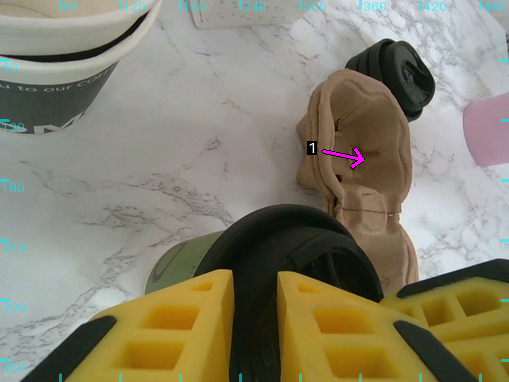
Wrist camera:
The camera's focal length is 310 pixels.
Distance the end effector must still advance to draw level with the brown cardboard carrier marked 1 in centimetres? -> 19.5 cm.
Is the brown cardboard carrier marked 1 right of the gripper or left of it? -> Right.
